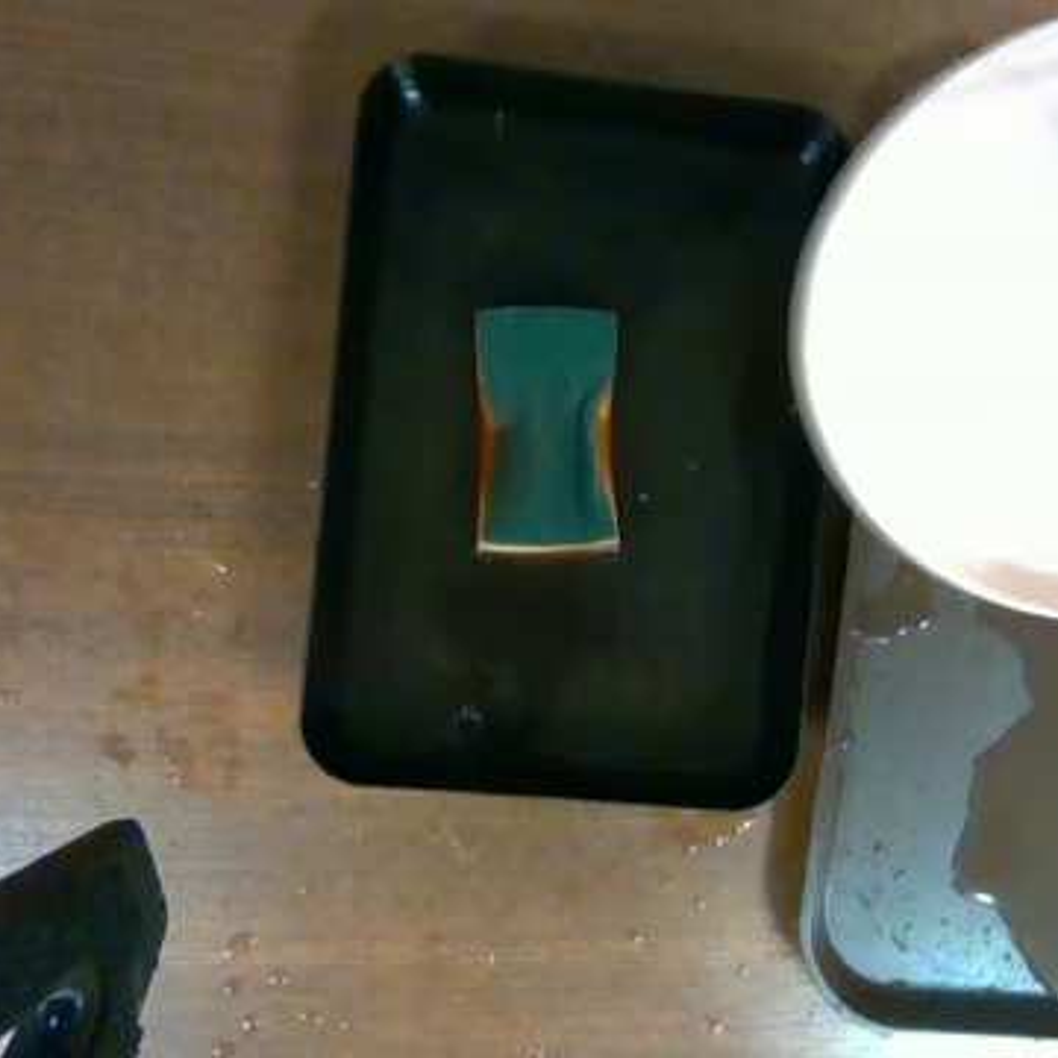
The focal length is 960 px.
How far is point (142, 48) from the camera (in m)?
0.378
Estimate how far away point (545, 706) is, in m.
0.396
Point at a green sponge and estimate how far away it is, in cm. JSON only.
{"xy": [548, 348], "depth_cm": 36.8}
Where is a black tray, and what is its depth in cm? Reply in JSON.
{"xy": [592, 677], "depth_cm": 39.8}
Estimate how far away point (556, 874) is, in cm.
39.8
